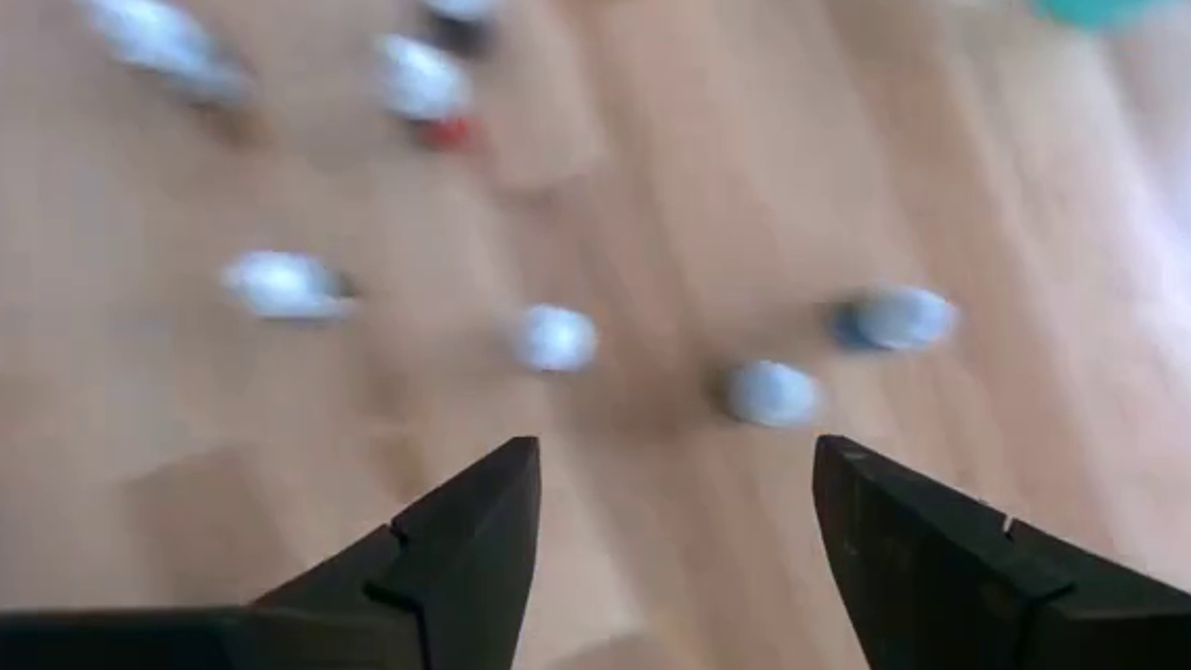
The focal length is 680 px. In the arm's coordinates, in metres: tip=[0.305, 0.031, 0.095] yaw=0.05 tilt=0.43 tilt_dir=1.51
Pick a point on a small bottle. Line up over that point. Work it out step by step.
Small bottle: pixel (284, 284)
Spot straight below the gripper: (632, 427)
Offset right in the image ≈ -0.091 m
Offset up in the image ≈ 0.039 m
Image right, in the arm's axes = (cos(yaw), sin(yaw)) = (cos(0.05), sin(0.05)) = (0.999, 0.050)
Image up, in the arm's axes = (-sin(yaw), cos(yaw)) = (-0.050, 0.999)
Move = offset right × image right + offset up × image up = -0.091 × (0.999, 0.050) + 0.039 × (-0.050, 0.999) = (-0.093, 0.034) m
New position = tip + move = (0.305, 0.031) + (-0.093, 0.034) = (0.212, 0.065) m
Length of the move = √((-0.093)² + 0.034²) = 0.099 m
Lined up already (within 0.02 m)? 0.099 ≥ 0.02, so no
